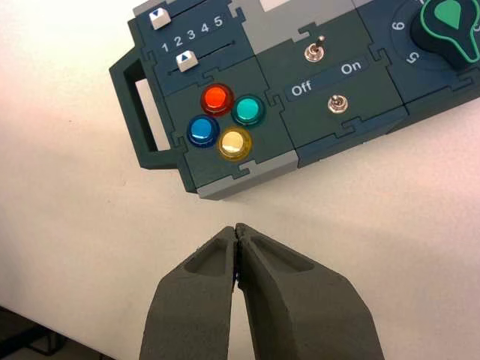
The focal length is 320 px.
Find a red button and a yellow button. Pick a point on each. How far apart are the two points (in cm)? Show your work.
Red button: pixel (217, 97), depth ≈ 30.1 cm
Yellow button: pixel (235, 140), depth ≈ 29.3 cm
Offset across the image ≈ 4.4 cm
Depth offset = 30.1 - 29.3 = 0.8 cm
Straight-line distance = √(offset across the image² + depth offset²) = √(4.4² + 0.8²) = 4.5 cm
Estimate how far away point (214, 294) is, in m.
0.077
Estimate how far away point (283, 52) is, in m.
0.299
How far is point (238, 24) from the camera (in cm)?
31.2
